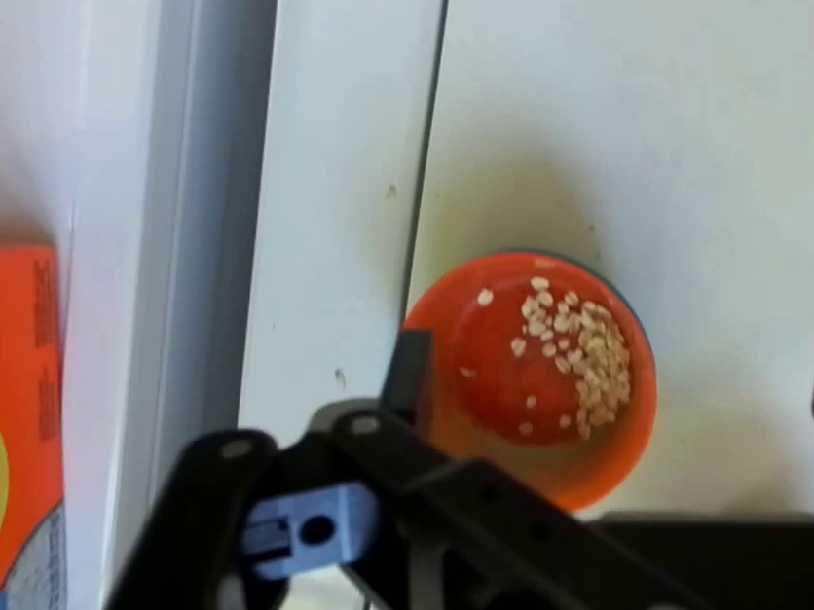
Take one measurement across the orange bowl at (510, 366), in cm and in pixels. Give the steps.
Actual span ≈ 12.0 cm
Edge pixels: (413, 308), (653, 428)
Span in the image = √((653 − 413)² + (428 − 308)²) = 268 px
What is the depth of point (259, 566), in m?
0.107
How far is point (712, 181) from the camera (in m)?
0.356
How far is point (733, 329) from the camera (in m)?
0.363
